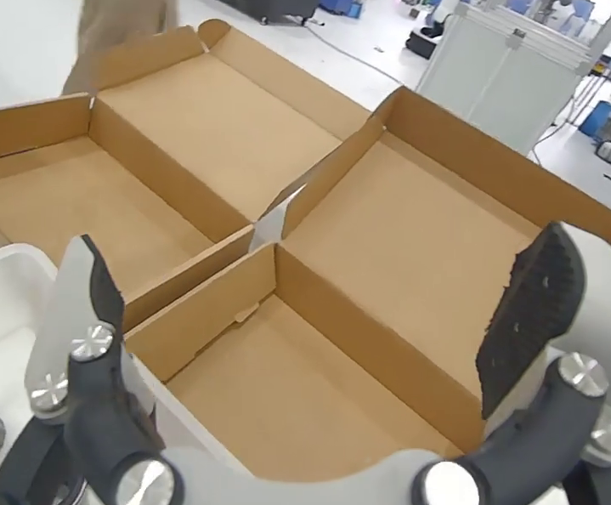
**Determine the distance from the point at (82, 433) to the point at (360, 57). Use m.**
4.025 m

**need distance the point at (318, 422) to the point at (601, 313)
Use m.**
0.364 m

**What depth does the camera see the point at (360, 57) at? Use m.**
3.609 m

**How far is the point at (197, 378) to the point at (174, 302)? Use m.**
0.080 m

